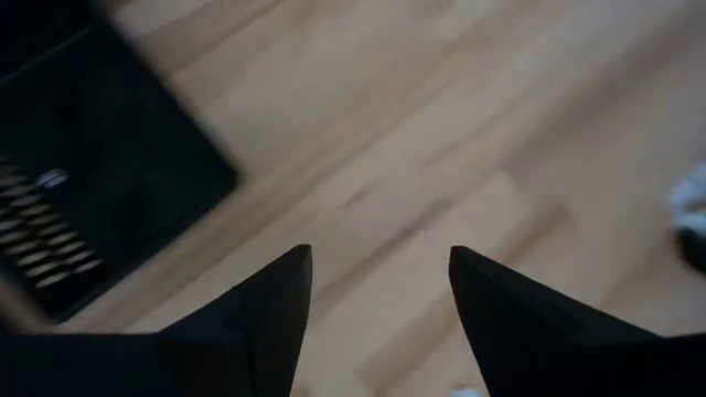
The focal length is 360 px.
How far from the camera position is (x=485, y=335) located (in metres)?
0.09

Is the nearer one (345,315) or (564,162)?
(345,315)

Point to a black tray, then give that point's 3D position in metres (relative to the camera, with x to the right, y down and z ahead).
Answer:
(99, 165), at (-0.154, -0.022, 0.212)

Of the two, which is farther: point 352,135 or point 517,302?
point 352,135

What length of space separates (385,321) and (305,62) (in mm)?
186

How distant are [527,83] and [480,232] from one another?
12.2 cm

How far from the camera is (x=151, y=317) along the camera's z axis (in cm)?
21.7

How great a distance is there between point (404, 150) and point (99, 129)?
19.4 cm

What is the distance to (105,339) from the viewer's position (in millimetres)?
34

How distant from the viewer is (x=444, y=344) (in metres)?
0.25

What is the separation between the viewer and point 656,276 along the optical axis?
29.0cm

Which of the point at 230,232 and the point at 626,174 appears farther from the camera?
the point at 626,174

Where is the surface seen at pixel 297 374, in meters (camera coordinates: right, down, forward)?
(-0.038, 0.113, 0.232)

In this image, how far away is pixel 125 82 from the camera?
0.22 metres

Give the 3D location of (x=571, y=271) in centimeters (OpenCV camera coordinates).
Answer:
(16.8, 5.4, 27.5)

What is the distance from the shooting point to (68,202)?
0.21 metres

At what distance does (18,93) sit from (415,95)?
0.804 ft

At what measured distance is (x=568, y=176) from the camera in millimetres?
278
